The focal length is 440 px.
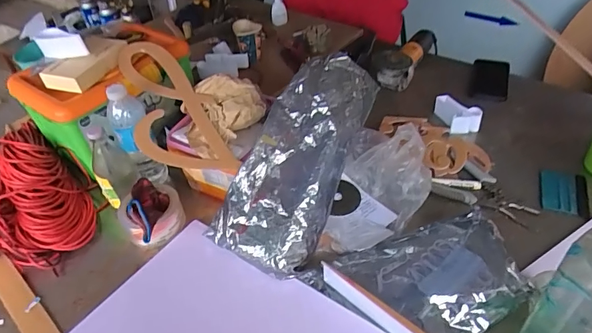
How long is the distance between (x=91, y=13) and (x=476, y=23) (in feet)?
5.364

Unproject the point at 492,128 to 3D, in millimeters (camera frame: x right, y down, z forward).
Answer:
(415, -80, 920)

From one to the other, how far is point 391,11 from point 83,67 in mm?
1021

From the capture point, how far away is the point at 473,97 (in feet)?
3.295

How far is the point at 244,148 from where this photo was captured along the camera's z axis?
741 millimetres

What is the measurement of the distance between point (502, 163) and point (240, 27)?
693 mm

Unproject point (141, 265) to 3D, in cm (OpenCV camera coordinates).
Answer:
(-26.1, 16.6, 73.4)

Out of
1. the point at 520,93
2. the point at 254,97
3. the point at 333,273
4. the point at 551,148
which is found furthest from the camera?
the point at 520,93

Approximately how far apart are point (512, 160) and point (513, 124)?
0.116 m

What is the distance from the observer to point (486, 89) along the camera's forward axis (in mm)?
1018

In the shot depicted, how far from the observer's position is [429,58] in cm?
115.8

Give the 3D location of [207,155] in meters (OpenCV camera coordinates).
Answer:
(-0.147, -0.018, 0.722)

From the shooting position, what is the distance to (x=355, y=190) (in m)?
0.799

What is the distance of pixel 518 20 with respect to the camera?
1.861 metres

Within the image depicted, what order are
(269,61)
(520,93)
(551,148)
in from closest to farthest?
1. (551,148)
2. (520,93)
3. (269,61)

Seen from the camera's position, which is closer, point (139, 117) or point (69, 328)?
point (69, 328)

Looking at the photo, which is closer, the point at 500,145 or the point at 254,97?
the point at 254,97

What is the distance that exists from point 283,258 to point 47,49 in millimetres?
636

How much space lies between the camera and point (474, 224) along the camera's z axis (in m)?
0.679

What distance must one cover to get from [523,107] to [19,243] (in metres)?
1.010

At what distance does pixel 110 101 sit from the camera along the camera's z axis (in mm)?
750

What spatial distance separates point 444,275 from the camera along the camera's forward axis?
647mm
